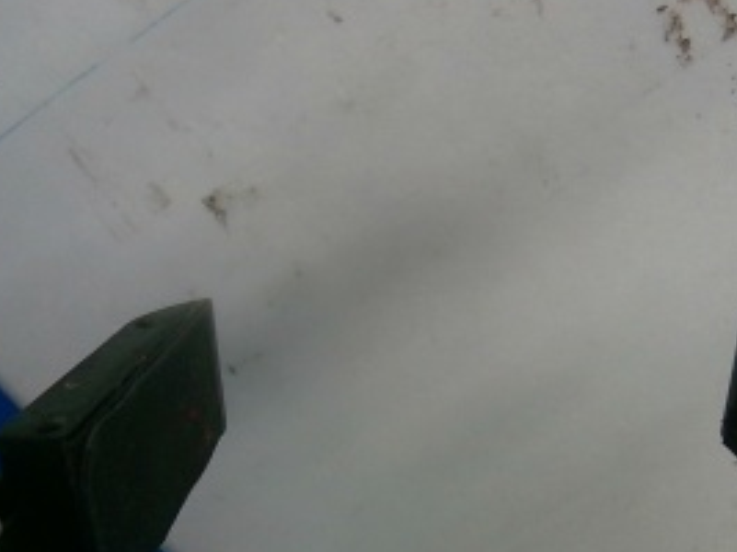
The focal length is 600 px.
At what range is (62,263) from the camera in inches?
6.18

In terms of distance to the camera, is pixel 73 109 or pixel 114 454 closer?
pixel 114 454

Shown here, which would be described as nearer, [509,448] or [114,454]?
[114,454]

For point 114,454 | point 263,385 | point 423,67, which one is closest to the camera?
point 114,454

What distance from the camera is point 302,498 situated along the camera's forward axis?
0.575 ft

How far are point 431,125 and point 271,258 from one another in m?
0.053

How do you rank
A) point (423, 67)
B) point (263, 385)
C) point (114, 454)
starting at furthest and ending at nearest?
1. point (263, 385)
2. point (423, 67)
3. point (114, 454)

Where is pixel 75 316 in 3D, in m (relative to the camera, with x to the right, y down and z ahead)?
(-0.076, 0.011, 0.161)

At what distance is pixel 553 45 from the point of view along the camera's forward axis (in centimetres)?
14.4

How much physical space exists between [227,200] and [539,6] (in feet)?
0.291

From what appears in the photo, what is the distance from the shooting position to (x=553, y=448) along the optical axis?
0.172 meters

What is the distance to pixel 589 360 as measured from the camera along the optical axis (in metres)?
0.165

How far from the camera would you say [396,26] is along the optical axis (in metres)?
0.142

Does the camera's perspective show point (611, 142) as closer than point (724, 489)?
Yes

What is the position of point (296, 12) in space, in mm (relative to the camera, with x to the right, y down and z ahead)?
(-16, -61, 140)

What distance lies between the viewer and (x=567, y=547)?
0.589ft

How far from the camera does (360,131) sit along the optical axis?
0.149m

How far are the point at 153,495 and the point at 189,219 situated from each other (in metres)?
0.089

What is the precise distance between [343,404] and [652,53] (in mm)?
122

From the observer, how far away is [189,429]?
0.089 meters

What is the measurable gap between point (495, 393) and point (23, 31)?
0.481ft

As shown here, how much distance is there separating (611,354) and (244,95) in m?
0.120

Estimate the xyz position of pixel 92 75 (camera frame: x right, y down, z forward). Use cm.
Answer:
(-6.4, -4.6, 14.5)
